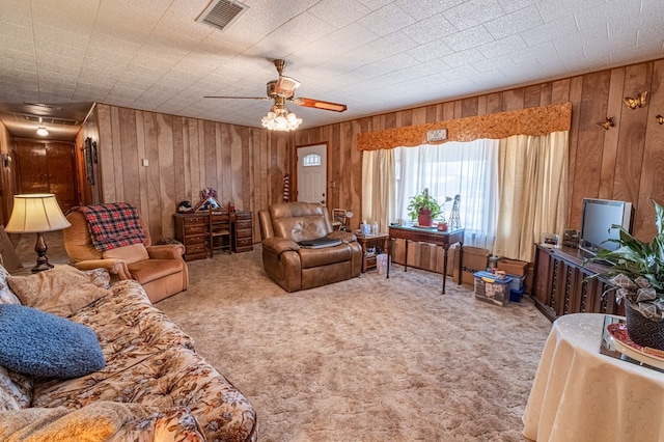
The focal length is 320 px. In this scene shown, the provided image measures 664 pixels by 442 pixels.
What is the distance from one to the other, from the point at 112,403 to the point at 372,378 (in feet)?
5.30

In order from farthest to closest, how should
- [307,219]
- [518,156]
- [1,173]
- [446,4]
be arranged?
[1,173] > [307,219] > [518,156] > [446,4]

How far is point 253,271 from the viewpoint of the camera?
4613 millimetres

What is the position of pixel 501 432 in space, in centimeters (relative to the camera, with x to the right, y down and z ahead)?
(91, 113, 169)

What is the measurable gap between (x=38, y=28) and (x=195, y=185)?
349 centimetres

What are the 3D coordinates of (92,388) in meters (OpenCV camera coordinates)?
(-1.02, 0.71, 1.34)

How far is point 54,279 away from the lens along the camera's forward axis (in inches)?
85.6

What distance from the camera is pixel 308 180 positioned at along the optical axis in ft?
21.5

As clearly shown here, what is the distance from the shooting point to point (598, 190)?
3164mm

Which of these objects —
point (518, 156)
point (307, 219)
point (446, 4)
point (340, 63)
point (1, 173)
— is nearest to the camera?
point (446, 4)

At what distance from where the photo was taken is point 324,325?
9.55 ft

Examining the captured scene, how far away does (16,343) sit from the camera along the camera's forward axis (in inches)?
48.5

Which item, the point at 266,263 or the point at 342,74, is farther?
the point at 266,263

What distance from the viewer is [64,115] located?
216 inches

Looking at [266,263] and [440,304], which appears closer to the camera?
[440,304]

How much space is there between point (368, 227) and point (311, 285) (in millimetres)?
1437

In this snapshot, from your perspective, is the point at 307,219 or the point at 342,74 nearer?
the point at 342,74

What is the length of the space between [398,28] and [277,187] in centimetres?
498

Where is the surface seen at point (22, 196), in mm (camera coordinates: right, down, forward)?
(-2488, -196, 2533)

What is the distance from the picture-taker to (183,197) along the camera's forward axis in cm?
560

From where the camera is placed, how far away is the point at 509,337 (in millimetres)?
2699

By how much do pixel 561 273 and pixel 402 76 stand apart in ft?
8.16

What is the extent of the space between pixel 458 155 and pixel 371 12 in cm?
263
